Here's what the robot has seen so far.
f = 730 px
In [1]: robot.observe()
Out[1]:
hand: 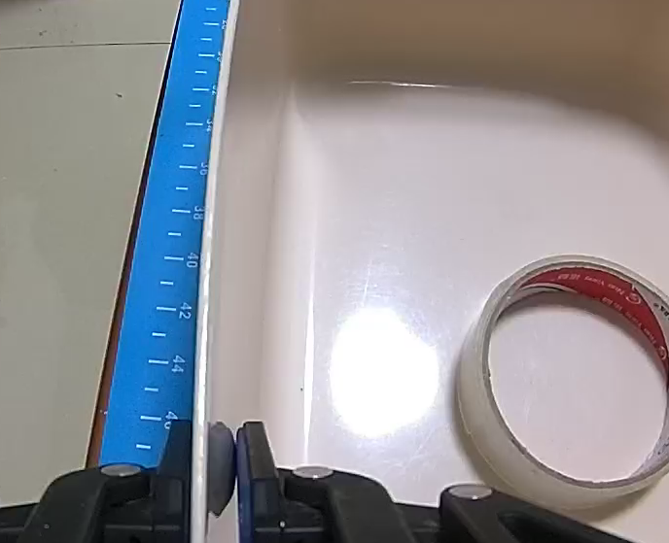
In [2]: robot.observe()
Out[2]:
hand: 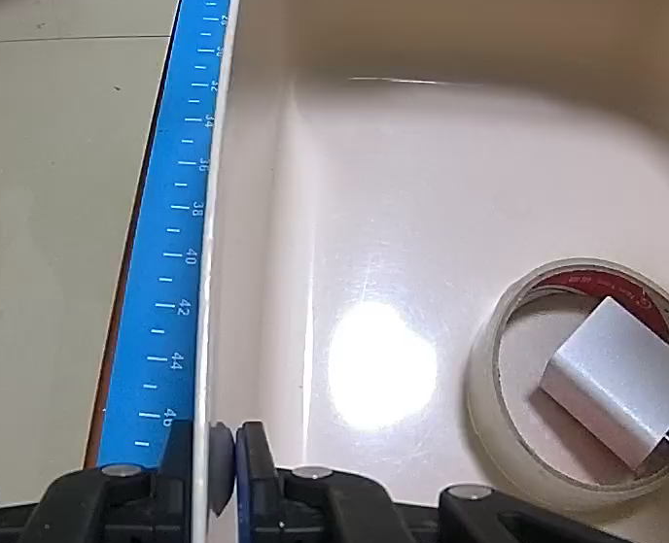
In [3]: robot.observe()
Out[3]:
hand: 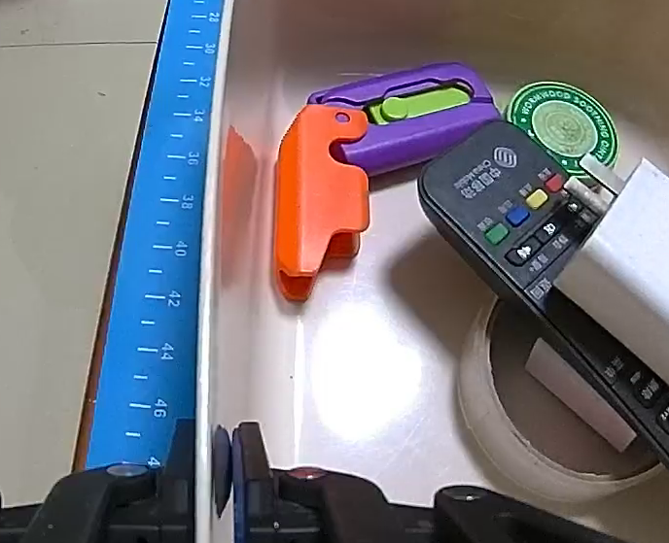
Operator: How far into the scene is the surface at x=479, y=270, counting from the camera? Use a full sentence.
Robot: Seen from the camera, the surface at x=479, y=270 lies at a depth of 22.1 cm.
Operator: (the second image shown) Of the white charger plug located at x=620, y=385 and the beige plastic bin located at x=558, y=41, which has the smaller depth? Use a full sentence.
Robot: Looking at the white charger plug located at x=620, y=385 and the beige plastic bin located at x=558, y=41, the camera sits closer to the white charger plug.
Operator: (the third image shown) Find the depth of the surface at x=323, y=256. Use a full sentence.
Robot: The distance between the lens and the surface at x=323, y=256 is 24.8 cm.
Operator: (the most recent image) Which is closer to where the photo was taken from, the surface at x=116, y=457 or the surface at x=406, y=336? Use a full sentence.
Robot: The surface at x=116, y=457 and the surface at x=406, y=336 differ in depth, and the closer of them is the surface at x=116, y=457.
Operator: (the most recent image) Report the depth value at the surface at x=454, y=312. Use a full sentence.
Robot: The estimated depth of the surface at x=454, y=312 from the camera is 25.0 cm.
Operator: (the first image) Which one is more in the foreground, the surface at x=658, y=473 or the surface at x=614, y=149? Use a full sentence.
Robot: Between the surface at x=658, y=473 and the surface at x=614, y=149, the one that comes first in depth is the surface at x=658, y=473.
